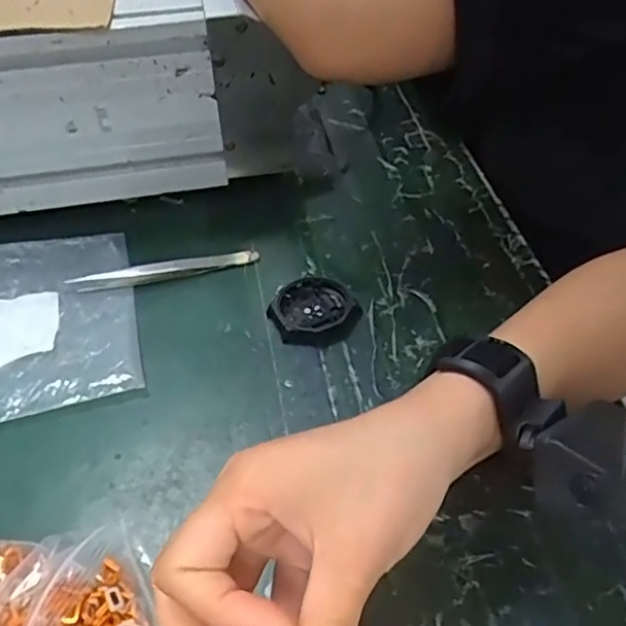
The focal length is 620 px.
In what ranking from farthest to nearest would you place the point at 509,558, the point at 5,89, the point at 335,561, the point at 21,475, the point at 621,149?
the point at 621,149 > the point at 5,89 > the point at 21,475 > the point at 509,558 > the point at 335,561

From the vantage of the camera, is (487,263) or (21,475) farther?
(487,263)

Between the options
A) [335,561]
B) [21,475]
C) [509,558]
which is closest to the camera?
[335,561]

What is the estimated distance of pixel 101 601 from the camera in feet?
0.914

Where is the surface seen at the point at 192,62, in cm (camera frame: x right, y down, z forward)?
(-7.5, -15.5, 38.5)

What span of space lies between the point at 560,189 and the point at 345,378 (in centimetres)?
36.9

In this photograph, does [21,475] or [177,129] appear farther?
[177,129]

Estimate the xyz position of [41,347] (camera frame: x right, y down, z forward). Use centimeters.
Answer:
(-17.0, 2.2, 39.1)

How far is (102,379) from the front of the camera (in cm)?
36.4

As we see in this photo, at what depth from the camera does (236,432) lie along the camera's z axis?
34.7 centimetres

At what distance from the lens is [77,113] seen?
396 mm

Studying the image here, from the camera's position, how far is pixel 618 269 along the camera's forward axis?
33.1 cm

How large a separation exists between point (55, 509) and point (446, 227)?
313 mm

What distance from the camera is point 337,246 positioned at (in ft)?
1.467

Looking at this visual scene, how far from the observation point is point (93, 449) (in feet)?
1.120

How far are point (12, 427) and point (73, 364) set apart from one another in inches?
1.92

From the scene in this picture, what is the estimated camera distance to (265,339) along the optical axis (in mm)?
388

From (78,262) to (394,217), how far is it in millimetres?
230

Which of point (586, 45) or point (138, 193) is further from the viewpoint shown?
point (138, 193)

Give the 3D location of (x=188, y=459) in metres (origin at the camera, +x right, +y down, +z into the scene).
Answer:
(-0.067, 0.079, 0.336)

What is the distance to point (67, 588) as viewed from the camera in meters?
0.276

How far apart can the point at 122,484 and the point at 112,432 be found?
0.034 meters

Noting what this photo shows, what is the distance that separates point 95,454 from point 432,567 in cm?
18.6
